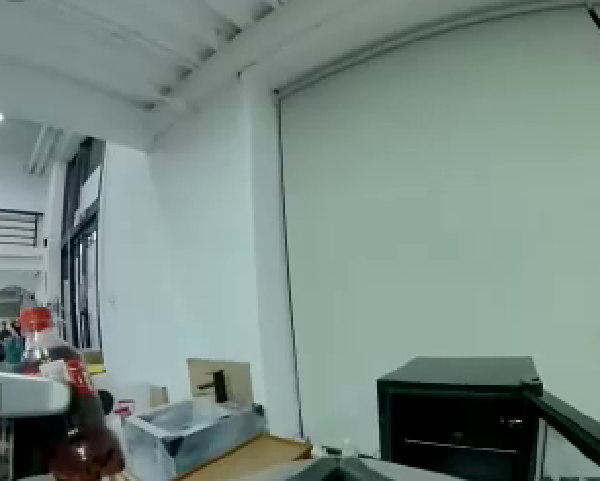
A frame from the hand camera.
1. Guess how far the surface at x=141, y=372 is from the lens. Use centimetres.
Roughly 214.6cm.
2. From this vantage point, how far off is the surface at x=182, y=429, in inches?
Roughly 51.1in.
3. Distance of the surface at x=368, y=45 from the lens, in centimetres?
Roughly 156.2cm.
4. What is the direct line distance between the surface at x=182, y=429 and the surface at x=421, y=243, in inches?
Roughly 59.2in.
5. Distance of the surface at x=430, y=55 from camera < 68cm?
No.
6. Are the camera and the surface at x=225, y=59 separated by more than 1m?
Yes.
